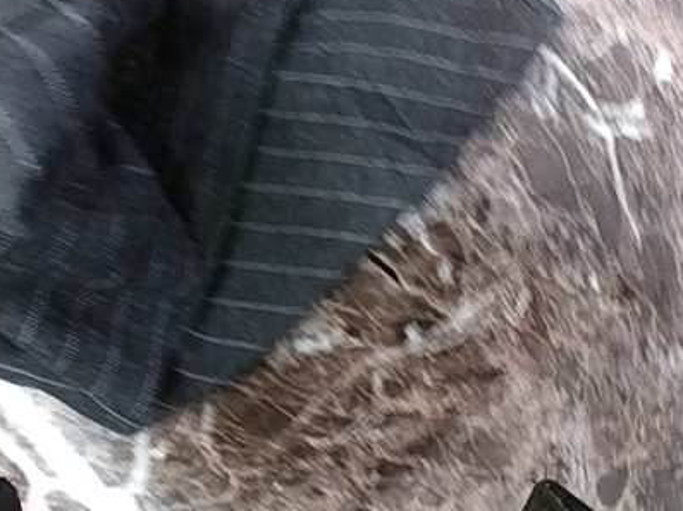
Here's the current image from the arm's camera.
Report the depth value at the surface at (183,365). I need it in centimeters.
16.6 centimeters from the camera.
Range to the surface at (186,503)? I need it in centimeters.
I'd say 16.9 centimeters.
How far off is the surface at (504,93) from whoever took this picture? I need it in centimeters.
Estimated at 20.0 centimeters.
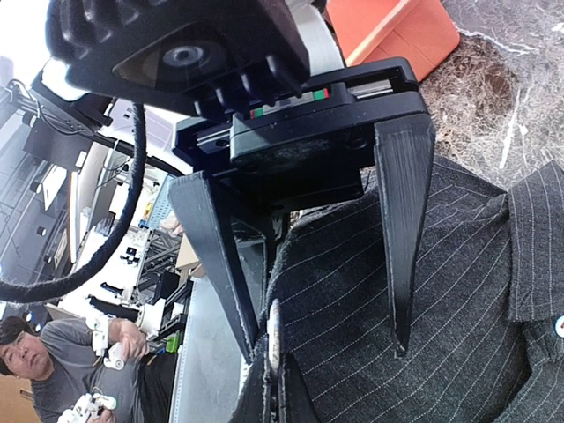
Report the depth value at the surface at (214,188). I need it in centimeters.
11.0 centimeters from the camera.
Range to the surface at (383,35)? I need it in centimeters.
I'd say 25.8 centimeters.
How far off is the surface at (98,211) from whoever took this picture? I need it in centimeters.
Estimated at 93.8 centimeters.
